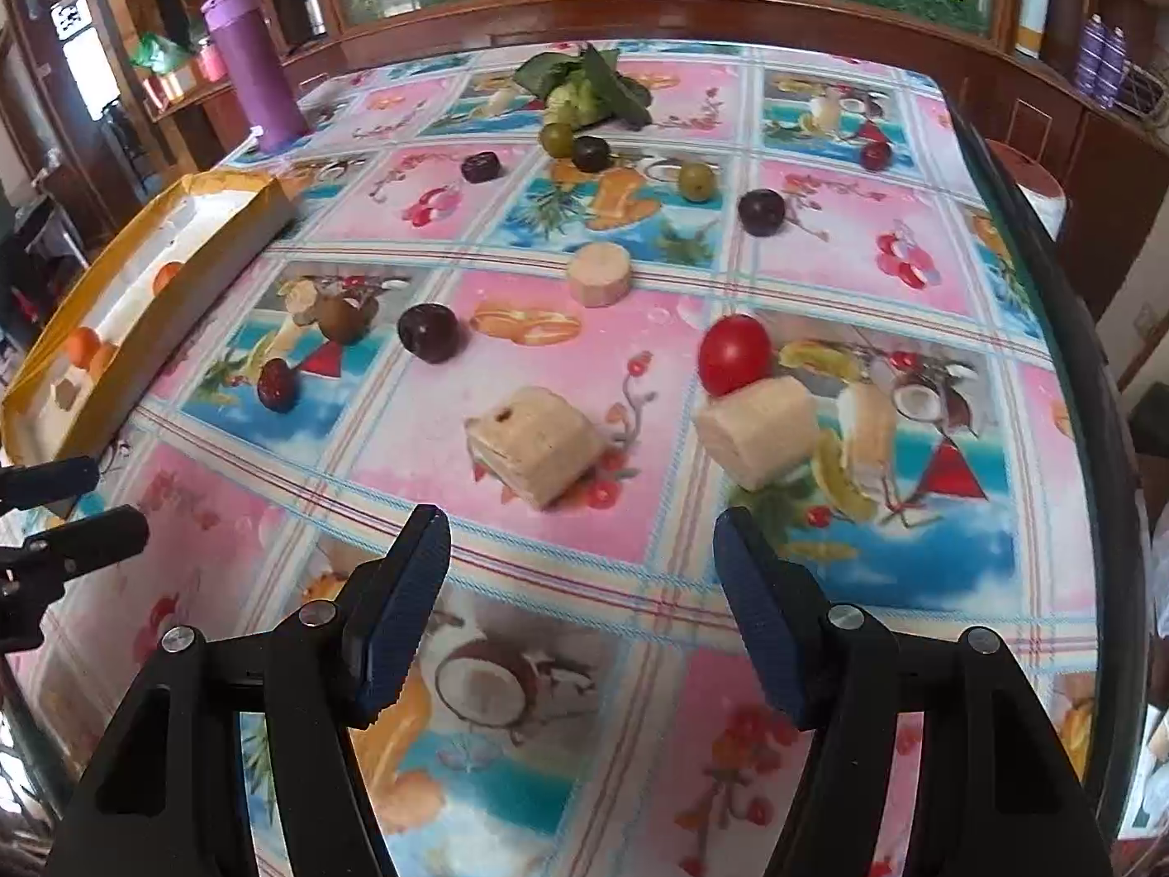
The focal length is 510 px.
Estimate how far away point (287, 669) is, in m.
0.057
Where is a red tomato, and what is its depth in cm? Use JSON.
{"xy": [734, 350], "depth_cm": 17.8}
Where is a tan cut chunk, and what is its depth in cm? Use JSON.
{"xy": [601, 268], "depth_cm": 22.7}
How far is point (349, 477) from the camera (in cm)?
19.3
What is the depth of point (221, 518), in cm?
18.6
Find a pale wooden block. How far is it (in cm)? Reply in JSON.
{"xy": [536, 443], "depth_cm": 15.5}
